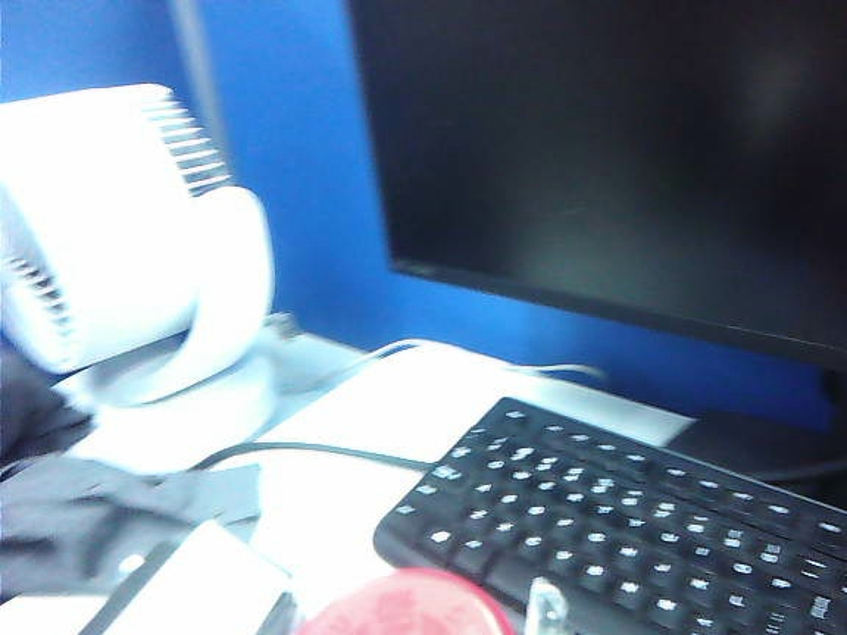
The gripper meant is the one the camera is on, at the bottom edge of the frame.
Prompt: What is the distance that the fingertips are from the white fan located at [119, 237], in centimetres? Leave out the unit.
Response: 44.4

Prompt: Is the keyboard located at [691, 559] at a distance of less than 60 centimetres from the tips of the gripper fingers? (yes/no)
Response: yes

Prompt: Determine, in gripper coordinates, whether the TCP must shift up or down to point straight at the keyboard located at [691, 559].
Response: down

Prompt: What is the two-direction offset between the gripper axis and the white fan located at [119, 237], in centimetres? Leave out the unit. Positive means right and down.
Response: [-24.2, 9.1]

